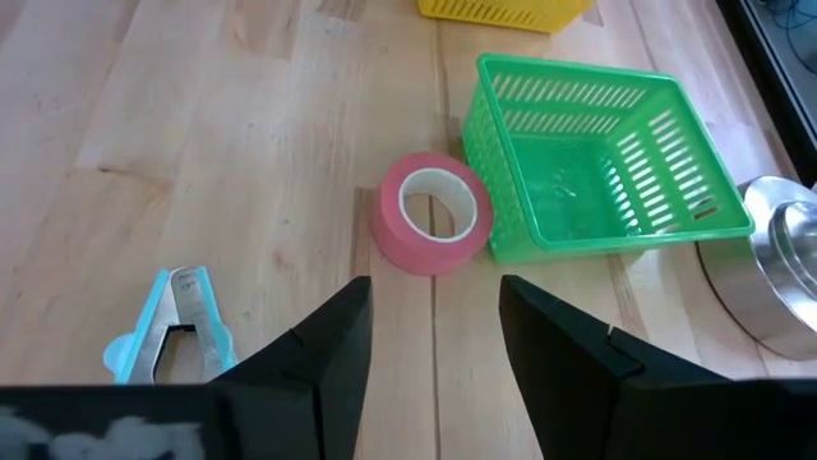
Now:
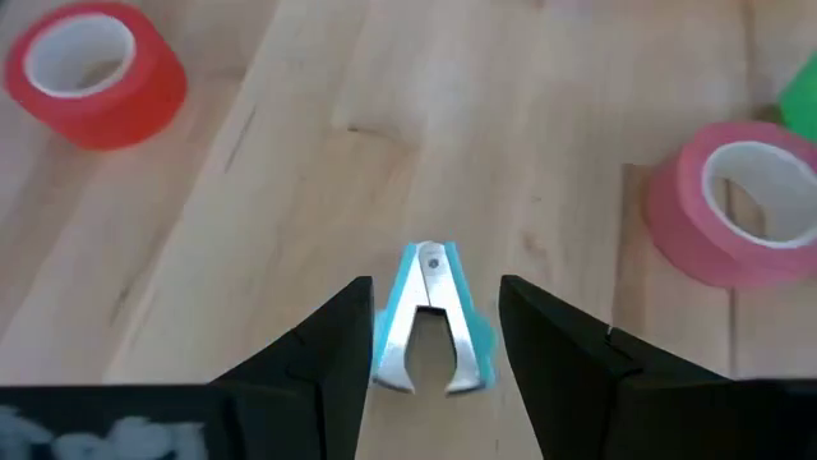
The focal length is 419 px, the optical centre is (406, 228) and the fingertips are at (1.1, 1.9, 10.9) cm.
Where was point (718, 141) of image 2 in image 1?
[410, 168]
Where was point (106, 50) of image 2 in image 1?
out of view
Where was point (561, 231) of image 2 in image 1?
[305, 247]
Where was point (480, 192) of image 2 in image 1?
[233, 219]
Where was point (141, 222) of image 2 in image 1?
out of view
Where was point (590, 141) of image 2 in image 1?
[328, 170]
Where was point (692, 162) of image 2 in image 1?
[392, 186]
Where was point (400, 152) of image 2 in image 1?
[155, 188]
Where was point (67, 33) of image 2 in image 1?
out of view
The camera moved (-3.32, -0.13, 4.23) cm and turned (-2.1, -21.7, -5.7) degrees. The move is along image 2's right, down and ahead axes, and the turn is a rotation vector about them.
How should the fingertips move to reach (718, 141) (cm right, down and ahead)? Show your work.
Match in image 1: (410, 168)
Lens distortion: small
Corrected for the turn = (410, 168) rotated by (2.1, 21.7, 5.7) degrees = (585, 156)
Shift in x = 585 - 718 = -133 px
Pixels from centre = 585 - 406 = 179 px
Depth = (focal length * move right - pixels from centre * move ahead) / shift = (419 * (-3.32) - 179 * 4.23) / (-133) = (-1391.08 - 757.17) / (-133) = -2148.25 / (-133) = 16.2 cm
Right of the camera = (x - centre x) * depth / focal length = (718 - 406) * 16.2 / 419 = 12.1 cm
Down from the camera = (y - centre y) * depth / focal length = (141 - 228) * 16.2 / 419 = -3.4 cm
From the fingertips = (right, down, depth) - fingertips = (12.1, -3.4, 16.2) - (1.1, 1.9, 10.9) = (11.0, -5.3, 5.3) cm
Would closing now pinch that exact spot? no
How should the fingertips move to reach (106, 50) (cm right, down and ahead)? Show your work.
Match in image 1: out of view, so can't triangulate
Depth by eye ≈ 18.0 cm
Right of the camera ≈ -13.1 cm
Down from the camera ≈ -7.8 cm
From the fingertips = (right, down, depth) - fingertips = (-13.1, -7.8, 18.0) - (1.1, 1.9, 10.9) = (-14.2, -9.7, 7.1) cm
Would closing now pinch that exact spot? no
